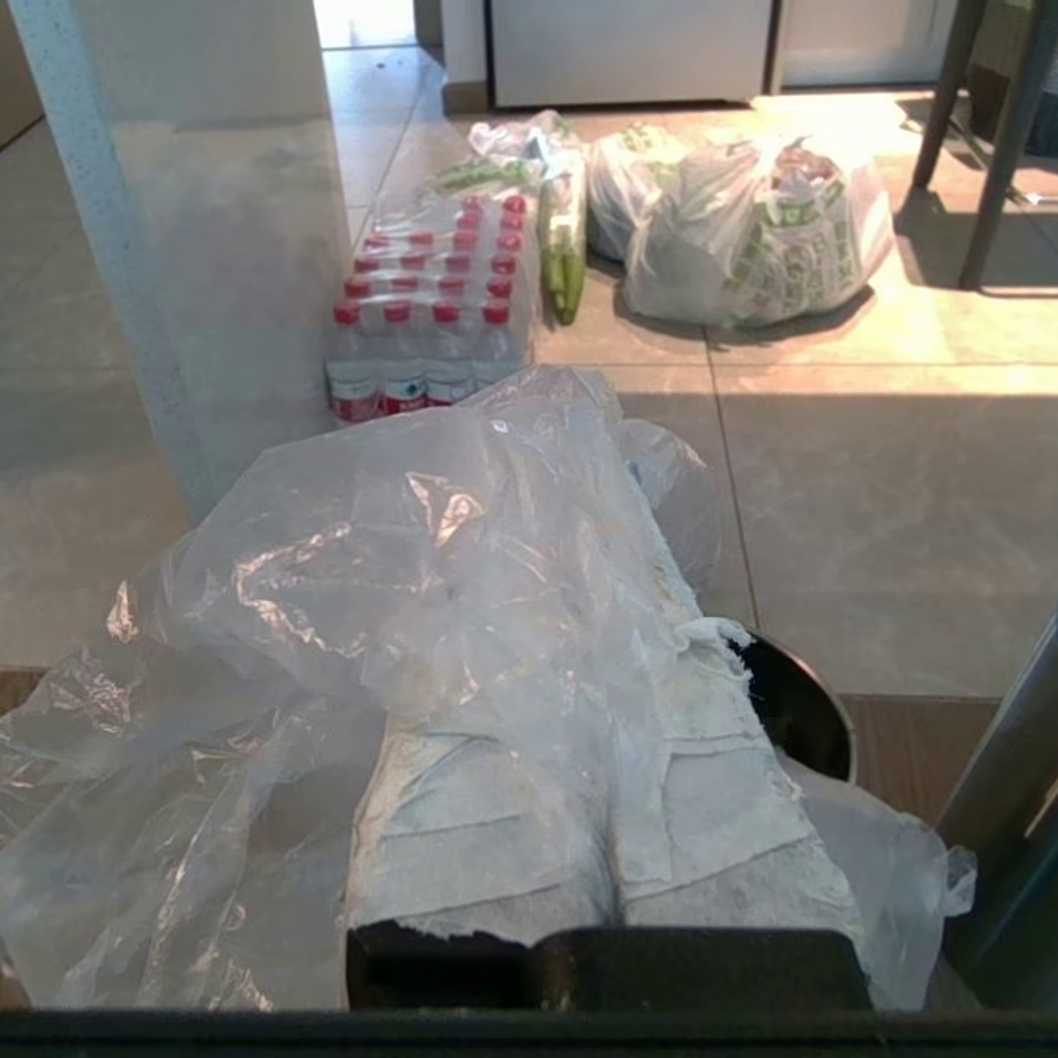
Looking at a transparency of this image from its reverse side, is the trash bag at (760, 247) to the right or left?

left

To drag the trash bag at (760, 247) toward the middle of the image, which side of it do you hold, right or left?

left

